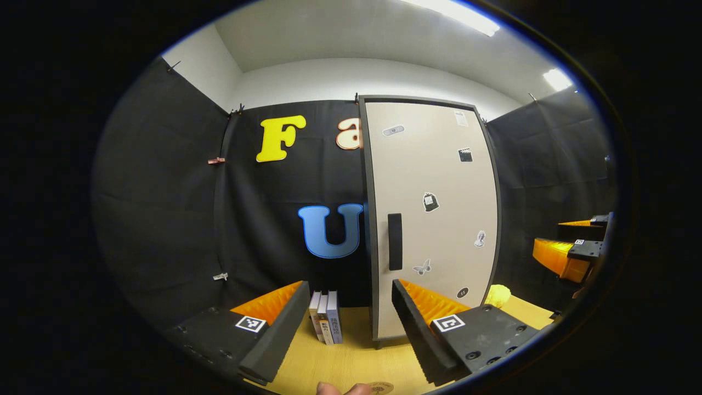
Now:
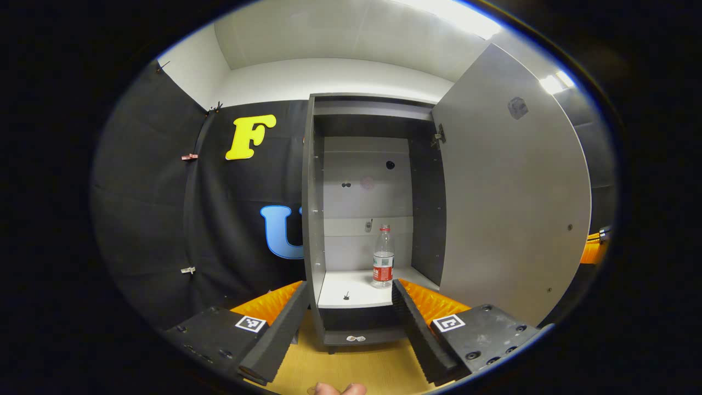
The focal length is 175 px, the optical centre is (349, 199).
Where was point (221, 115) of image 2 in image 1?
[245, 117]
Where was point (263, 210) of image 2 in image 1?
[301, 212]
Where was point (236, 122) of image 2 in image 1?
[263, 123]
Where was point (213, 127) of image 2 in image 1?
[238, 129]
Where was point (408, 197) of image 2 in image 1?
hidden
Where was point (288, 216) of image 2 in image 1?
[326, 216]
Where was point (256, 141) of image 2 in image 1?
[288, 142]
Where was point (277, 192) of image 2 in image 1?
[313, 192]
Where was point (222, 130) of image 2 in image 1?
[249, 132]
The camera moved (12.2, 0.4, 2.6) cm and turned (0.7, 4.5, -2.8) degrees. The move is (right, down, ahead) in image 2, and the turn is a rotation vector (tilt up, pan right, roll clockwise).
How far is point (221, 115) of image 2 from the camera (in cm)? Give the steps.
In image 1: (245, 117)
Lens distortion: too large to triangulate
Depth by eye ~ 78.1 cm
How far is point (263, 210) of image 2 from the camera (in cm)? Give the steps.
In image 1: (301, 212)
Lens distortion: too large to triangulate
Depth by eye ~ 79.8 cm
